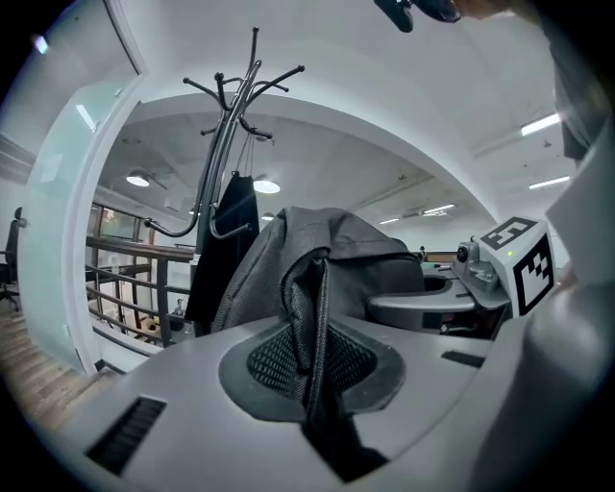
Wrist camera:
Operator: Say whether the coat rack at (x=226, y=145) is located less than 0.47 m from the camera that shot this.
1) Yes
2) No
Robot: 1) Yes
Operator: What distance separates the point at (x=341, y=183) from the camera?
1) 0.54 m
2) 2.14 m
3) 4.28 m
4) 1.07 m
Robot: 3) 4.28 m
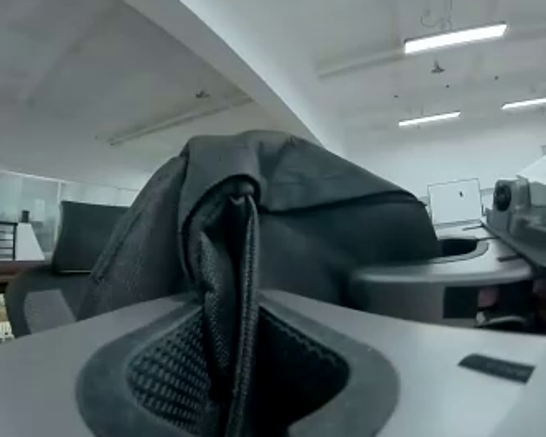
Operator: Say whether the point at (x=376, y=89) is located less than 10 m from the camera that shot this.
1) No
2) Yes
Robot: 2) Yes
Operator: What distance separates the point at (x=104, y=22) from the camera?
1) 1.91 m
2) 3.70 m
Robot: 1) 1.91 m
